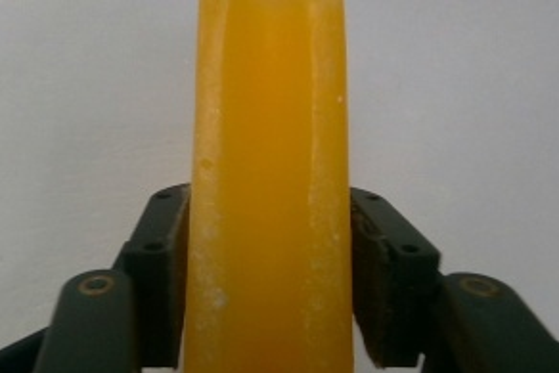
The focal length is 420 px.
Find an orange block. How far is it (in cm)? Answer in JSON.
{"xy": [270, 230], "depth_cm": 8.3}
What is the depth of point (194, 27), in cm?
15.4
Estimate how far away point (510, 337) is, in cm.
6.1
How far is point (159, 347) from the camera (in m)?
0.08
